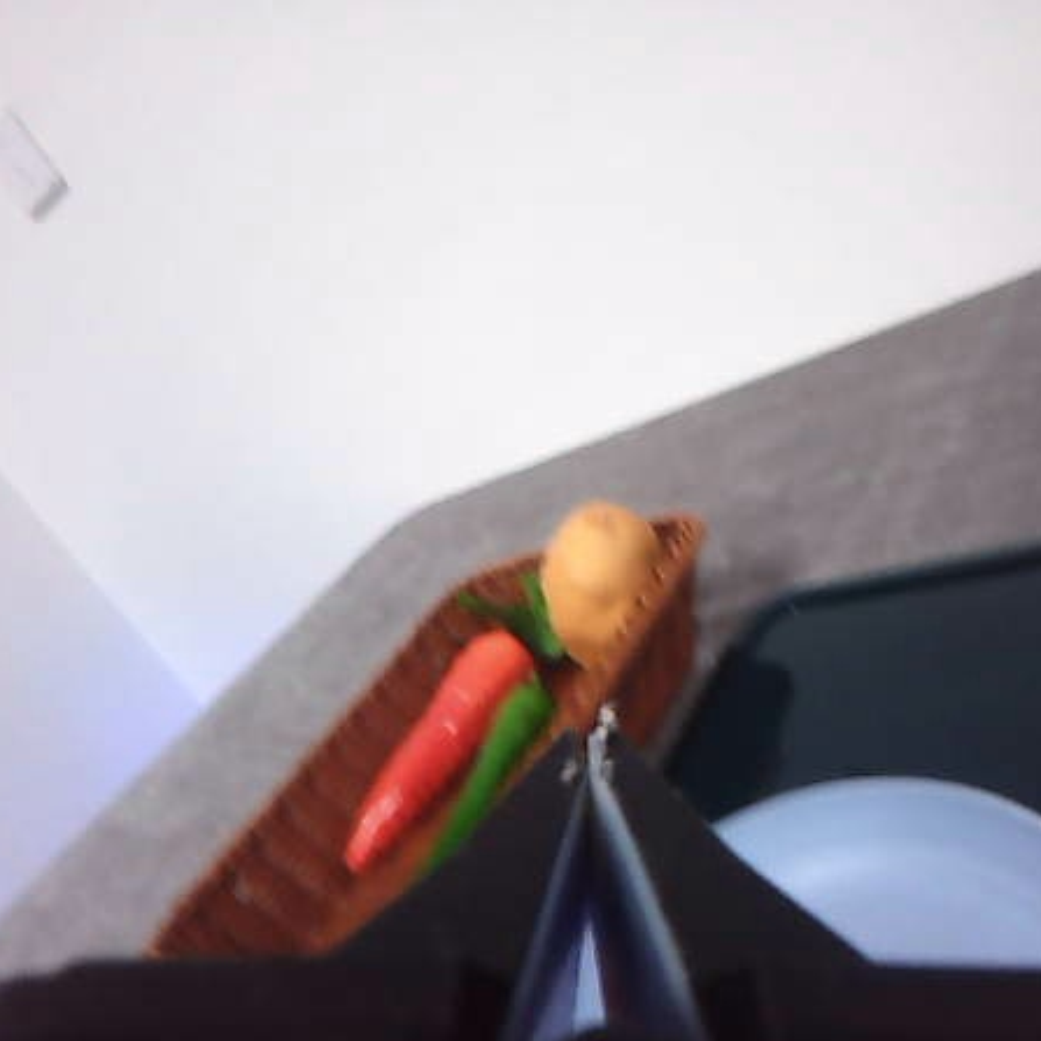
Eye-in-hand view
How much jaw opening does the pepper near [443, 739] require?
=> 31 mm
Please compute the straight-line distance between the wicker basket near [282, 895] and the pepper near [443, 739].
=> 103 mm
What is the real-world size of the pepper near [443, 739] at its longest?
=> 138 mm
